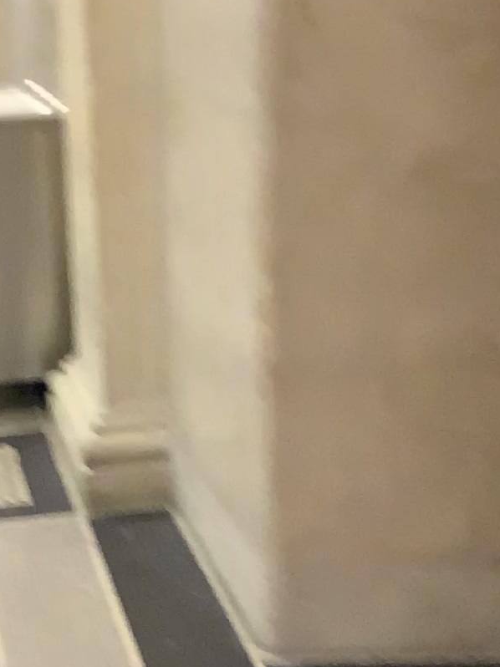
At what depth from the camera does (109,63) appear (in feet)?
12.0

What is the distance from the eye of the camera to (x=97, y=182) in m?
3.83

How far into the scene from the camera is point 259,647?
9.79 ft

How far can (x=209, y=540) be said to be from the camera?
132 inches

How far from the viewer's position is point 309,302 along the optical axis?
2732mm

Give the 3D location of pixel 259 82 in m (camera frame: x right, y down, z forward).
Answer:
(0.02, -0.49, 2.64)

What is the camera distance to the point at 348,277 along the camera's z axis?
2.72 metres

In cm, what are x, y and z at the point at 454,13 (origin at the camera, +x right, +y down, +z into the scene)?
(38, -60, 259)

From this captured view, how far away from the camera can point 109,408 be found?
386 centimetres

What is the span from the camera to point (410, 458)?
112 inches

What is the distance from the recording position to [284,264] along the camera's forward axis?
2.71 m

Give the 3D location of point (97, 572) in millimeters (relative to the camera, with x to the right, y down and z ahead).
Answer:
(-390, 609, 3387)
